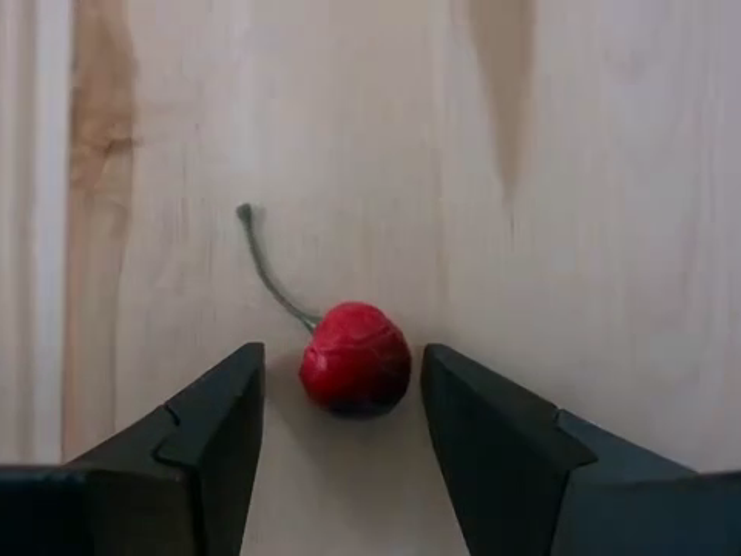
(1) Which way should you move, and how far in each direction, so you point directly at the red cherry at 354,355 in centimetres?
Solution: Left 0.1cm, up 0.7cm
